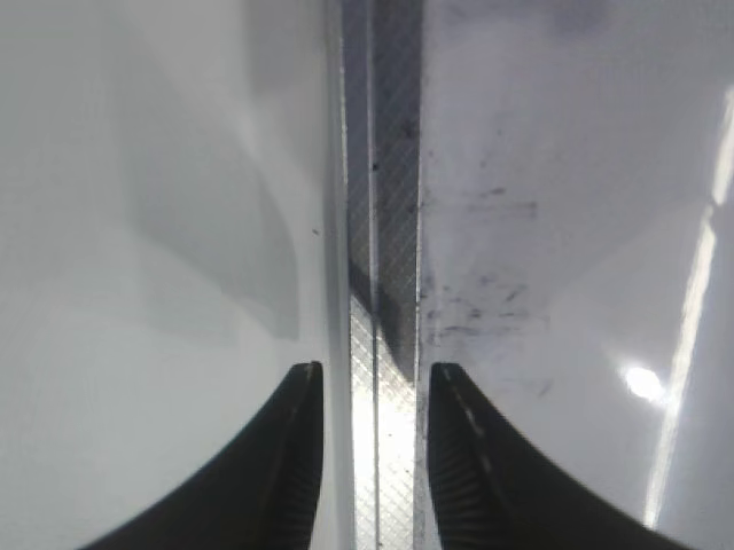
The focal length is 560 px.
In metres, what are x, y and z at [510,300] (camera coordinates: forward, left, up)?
(0.132, -0.034, -0.010)

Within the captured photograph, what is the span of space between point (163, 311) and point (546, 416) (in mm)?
99

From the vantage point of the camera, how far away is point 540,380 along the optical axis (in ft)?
0.47

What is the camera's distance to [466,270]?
0.13 m

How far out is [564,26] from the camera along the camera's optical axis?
0.11 m

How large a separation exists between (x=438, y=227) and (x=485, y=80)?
0.03 m

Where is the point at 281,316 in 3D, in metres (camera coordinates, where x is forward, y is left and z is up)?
(0.132, 0.020, -0.014)

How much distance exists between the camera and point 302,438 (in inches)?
3.58

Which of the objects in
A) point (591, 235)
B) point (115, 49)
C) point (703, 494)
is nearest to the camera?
point (115, 49)

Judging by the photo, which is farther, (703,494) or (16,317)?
(703,494)

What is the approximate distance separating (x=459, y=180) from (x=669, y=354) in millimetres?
77

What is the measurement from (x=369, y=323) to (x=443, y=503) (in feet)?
0.13

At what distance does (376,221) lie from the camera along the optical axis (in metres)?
0.12

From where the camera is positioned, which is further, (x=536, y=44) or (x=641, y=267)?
(x=641, y=267)

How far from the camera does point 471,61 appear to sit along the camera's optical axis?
0.11 meters

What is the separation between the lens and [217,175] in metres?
0.12

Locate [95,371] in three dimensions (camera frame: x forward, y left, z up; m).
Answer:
(0.129, 0.061, -0.026)

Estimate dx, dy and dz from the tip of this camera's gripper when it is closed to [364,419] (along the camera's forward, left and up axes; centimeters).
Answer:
(1.8, 0.3, -0.5)

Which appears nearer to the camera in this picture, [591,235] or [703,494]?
[591,235]

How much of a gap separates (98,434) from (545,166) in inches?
4.70

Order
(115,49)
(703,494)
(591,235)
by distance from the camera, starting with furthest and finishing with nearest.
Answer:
(703,494), (591,235), (115,49)

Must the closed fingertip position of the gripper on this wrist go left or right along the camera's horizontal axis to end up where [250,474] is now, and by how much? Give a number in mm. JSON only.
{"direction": "left", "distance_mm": 19}

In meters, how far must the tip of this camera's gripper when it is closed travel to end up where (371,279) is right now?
0.03

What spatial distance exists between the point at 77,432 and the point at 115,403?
0.01 meters

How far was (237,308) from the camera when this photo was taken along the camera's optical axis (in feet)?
0.42

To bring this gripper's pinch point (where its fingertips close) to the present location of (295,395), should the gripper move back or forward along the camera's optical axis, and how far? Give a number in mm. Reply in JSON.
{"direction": "back", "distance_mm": 20}

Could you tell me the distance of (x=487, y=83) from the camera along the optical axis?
0.367ft
